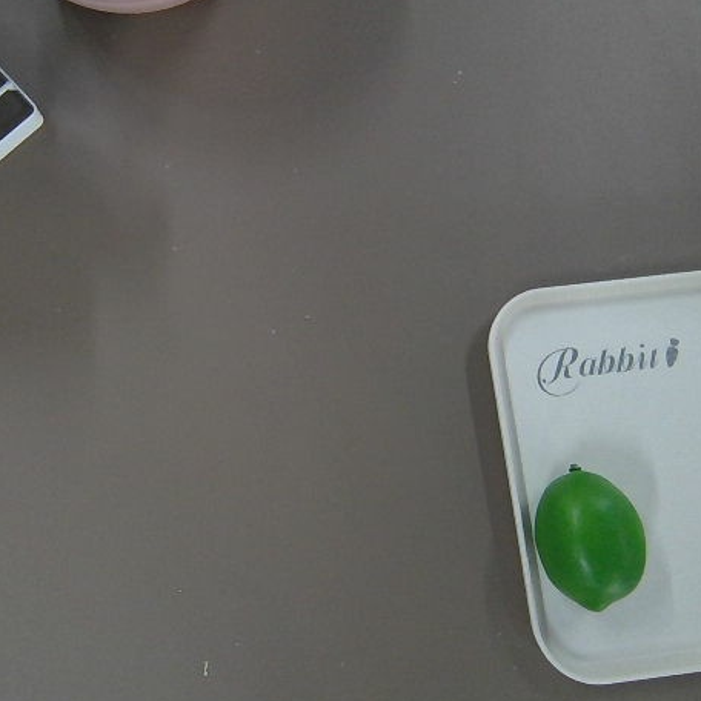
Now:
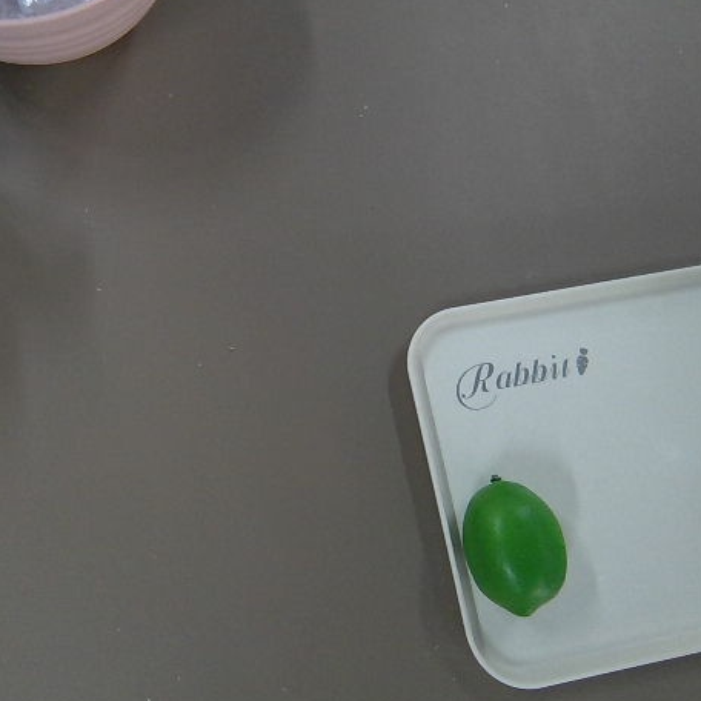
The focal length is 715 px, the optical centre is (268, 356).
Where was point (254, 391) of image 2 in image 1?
[327, 362]
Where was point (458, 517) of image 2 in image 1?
[531, 506]
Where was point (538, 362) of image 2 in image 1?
[625, 350]
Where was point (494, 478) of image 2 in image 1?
[573, 468]
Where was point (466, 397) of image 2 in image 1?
[547, 382]
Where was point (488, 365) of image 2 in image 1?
[572, 350]
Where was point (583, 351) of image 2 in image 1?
[674, 341]
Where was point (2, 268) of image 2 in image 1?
[80, 221]
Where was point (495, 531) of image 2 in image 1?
[573, 522]
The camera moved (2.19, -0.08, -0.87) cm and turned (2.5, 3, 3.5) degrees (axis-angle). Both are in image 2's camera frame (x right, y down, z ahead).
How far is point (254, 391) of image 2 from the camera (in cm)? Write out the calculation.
Match in image 1: (327, 362)
Lens distortion: small
With the camera's turn undone = (327, 362) rotated by (-2.5, -3, -3.5) degrees = (291, 391)
Parallax in x = 291 - 254 = 37 px
Pixels from centre = 291 - 268 = 23 px
Depth = (focal length * move right - pixels from centre * move ahead) / parallax = (715 * 2.19 - 23 * (-0.87)) / 37 = (1565.85 - (-20.01)) / 37 = 1585.86 / 37 = 42.9 cm
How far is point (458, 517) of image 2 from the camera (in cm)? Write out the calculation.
Match in image 1: (531, 506)
Lens distortion: small
With the camera's turn undone = (531, 506) rotated by (-2.5, -3, -3.5) degrees = (501, 521)
Parallax in x = 501 - 458 = 43 px
Pixels from centre = 501 - 268 = 233 px
Depth = (focal length * move right - pixels from centre * move ahead) / parallax = (715 * 2.19 - 233 * (-0.87)) / 43 = (1565.85 - (-202.71)) / 43 = 1768.56 / 43 = 41.1 cm
